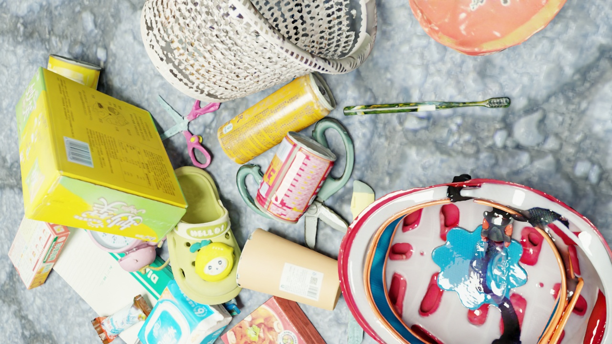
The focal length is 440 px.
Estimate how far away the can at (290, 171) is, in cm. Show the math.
Opposite edges: (314, 139), (271, 216)
Actual span across the line of sight ≈ 10.4 cm
Span in pixels = sqrt((314 - 271)^2 + (216 - 139)^2) = 88 px
Distance = focal length * actual span / span in pixels = 440 * 10.4 / 88 = 52.0 cm
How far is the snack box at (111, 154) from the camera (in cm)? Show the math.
Opposite edges: (39, 68), (158, 241)
Actual span across the line of sight ≈ 25.8 cm
Span in pixels = sqrt((158 - 39)^2 + (241 - 68)^2) = 210 px
Distance = focal length * actual span / span in pixels = 440 * 25.8 / 210 = 54.1 cm
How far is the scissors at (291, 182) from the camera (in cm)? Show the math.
Opposite edges: (315, 123), (315, 246)
Actual span across the line of sight ≈ 15.8 cm
Span in pixels = 246 - 123 = 123 px
Distance = focal length * actual span / span in pixels = 440 * 15.8 / 123 = 56.5 cm
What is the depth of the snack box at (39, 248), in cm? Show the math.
Opposite edges: (56, 224), (27, 288)
Actual span across the line of sight ≈ 11.4 cm
Span in pixels = sqrt((56 - 27)^2 + (288 - 224)^2) = 70 px
Distance = focal length * actual span / span in pixels = 440 * 11.4 / 70 = 71.7 cm
